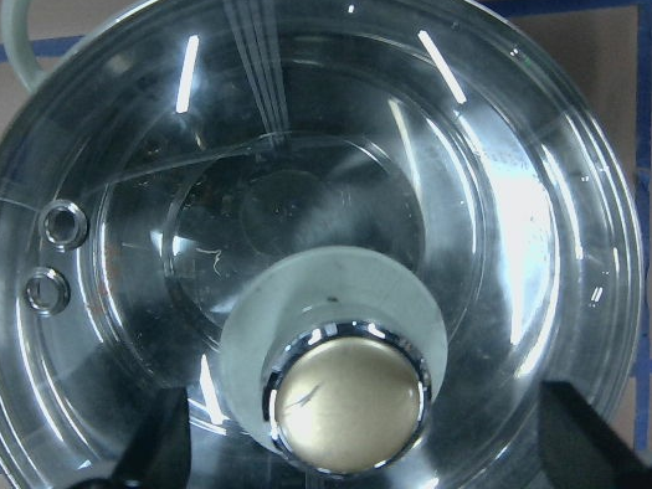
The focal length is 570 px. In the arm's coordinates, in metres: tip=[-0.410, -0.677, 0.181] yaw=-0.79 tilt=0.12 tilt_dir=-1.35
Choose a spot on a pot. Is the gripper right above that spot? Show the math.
Pot: at (309, 197)
Spot straight below the gripper: (359, 399)
Error right in the picture: about -0.001 m
Error up in the picture: about 0.033 m
Picture right, in the arm's axes = (cos(yaw), sin(yaw)) = (cos(-0.79), sin(-0.79)) = (0.704, -0.710)
Picture up, in the arm's axes = (-sin(yaw), cos(yaw)) = (0.710, 0.704)
Move = error right * picture right + error up * picture up = -0.001 * (0.704, -0.710) + 0.033 * (0.710, 0.704) = (0.023, 0.024) m
Target = tip + move = (-0.410, -0.677) + (0.023, 0.024) = (-0.387, -0.653) m
Length of the move = sqrt(0.023^2 + 0.024^2) = 0.033 m
Lined up (within 0.02 m)? 0.033 >= 0.02, so no
